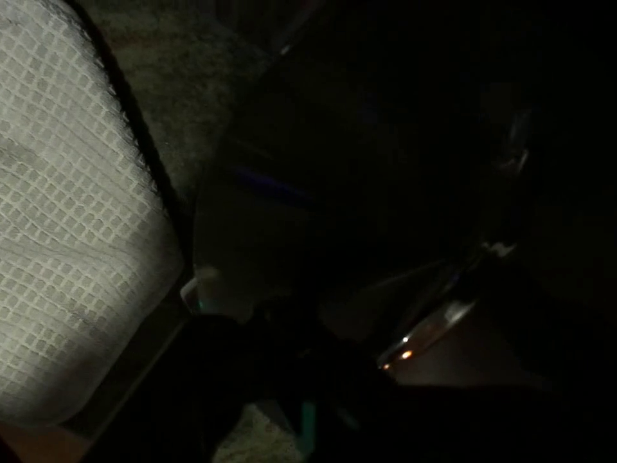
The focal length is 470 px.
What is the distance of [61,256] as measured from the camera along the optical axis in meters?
0.473

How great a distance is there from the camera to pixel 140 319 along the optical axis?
476 mm

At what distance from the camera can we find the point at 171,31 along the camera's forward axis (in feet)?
1.496

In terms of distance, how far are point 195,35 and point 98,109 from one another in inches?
4.57

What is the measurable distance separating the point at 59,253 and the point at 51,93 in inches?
5.96

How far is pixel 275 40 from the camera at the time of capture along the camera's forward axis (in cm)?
47.0

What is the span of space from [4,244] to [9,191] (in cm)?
5.1

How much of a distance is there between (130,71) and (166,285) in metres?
0.210

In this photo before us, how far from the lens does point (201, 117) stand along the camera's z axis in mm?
474

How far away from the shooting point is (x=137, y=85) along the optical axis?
0.461 metres

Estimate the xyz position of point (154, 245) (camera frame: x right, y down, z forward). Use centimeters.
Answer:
(-14.8, 1.4, 45.8)

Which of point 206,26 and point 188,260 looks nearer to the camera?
point 206,26

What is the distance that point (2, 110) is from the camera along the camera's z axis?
1.454 feet

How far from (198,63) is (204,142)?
0.076 m

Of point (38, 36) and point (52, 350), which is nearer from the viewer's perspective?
point (38, 36)

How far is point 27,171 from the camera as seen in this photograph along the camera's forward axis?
1.493ft

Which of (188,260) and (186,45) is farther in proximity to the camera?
(188,260)

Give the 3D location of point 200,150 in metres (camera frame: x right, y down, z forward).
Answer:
(-0.109, -0.082, 0.480)

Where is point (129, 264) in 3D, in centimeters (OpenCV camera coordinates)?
(-17.5, 3.2, 46.7)

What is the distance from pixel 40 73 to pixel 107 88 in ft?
0.205

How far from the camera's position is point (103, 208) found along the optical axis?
1.498ft
